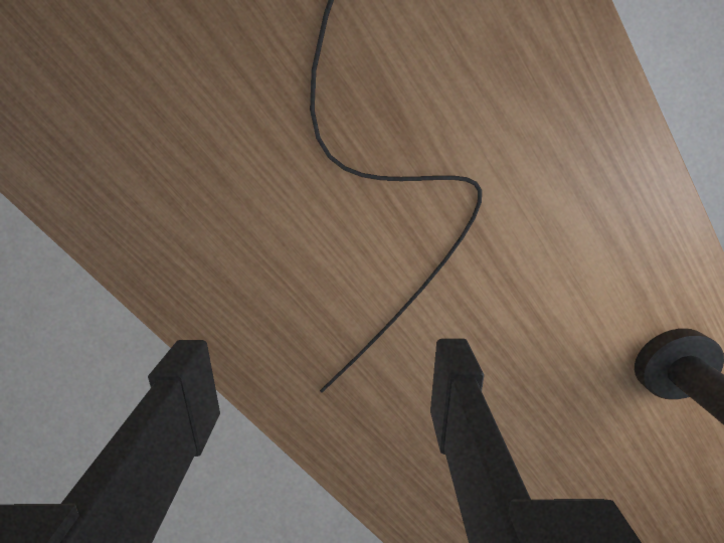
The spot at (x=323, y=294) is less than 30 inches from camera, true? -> Yep.
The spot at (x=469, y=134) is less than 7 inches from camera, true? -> Nope.
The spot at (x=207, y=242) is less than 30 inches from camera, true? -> Yep.
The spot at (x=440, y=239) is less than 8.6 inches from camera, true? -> Nope.
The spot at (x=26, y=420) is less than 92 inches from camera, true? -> Yep.
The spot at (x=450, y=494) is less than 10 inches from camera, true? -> Nope.
